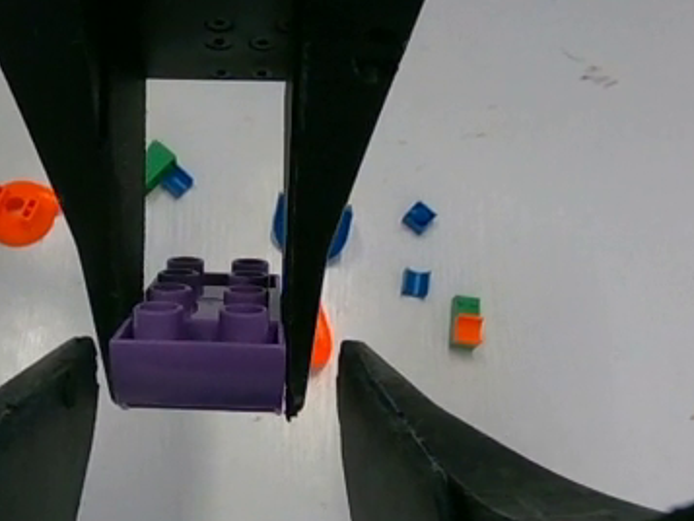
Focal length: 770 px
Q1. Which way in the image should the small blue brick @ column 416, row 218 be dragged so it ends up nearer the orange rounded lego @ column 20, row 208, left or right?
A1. left

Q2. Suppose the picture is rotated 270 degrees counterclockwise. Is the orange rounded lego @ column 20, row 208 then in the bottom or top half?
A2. top

